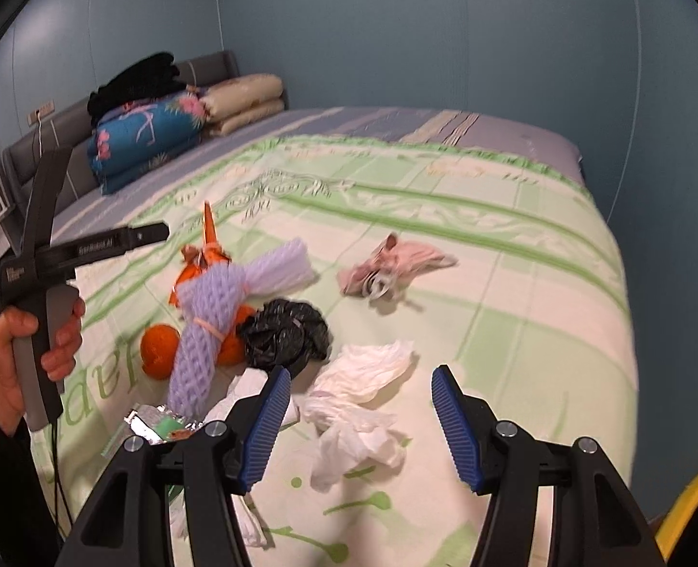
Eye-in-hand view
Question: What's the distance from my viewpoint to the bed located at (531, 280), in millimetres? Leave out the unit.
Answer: 255

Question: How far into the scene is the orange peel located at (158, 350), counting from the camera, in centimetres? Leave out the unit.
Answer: 23.7

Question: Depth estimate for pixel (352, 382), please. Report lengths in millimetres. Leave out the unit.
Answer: 203

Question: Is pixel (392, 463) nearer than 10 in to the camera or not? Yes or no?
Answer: yes

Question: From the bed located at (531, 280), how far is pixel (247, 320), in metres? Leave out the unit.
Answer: 0.264

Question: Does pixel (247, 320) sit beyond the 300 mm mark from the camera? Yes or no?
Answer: no

